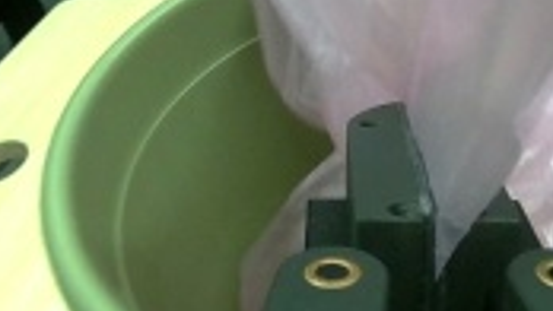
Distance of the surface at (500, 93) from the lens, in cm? 9.4
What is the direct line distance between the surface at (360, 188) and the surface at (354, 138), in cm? 1.5
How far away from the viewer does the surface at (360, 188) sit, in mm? 87
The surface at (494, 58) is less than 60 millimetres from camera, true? No
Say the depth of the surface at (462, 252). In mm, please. 83
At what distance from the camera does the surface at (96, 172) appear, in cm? 21.2
